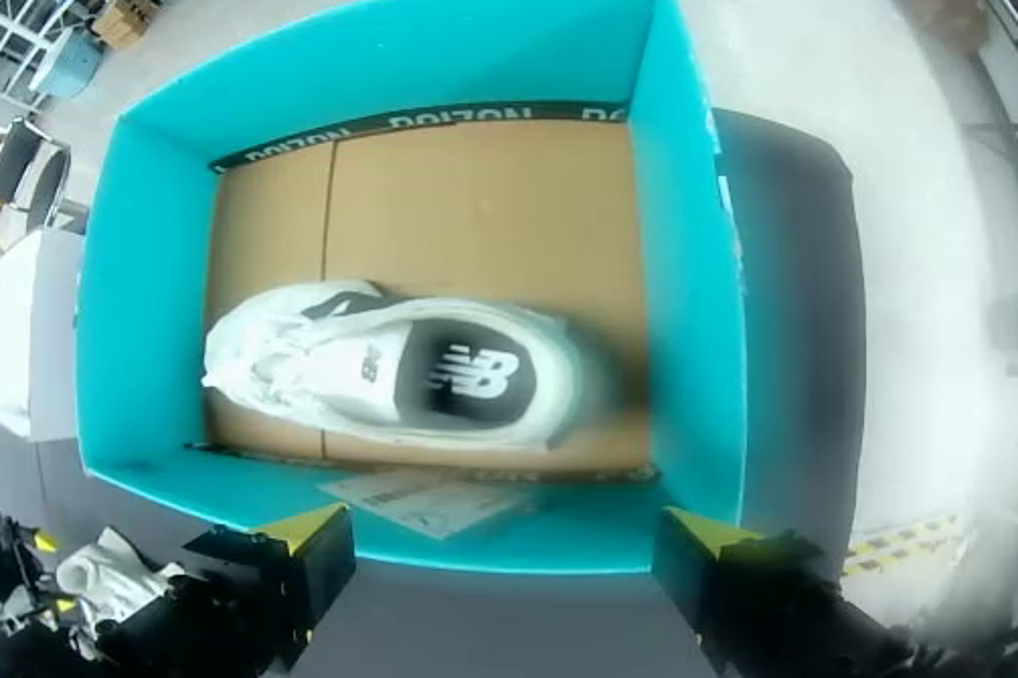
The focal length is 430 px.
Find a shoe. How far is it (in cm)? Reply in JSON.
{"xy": [436, 373], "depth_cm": 25.4}
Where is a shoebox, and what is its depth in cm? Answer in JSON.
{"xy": [498, 140], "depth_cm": 30.5}
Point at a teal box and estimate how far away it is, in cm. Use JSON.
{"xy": [602, 41], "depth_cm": 20.4}
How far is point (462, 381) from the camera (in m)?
0.260
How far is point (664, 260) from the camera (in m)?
0.244
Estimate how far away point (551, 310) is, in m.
0.302
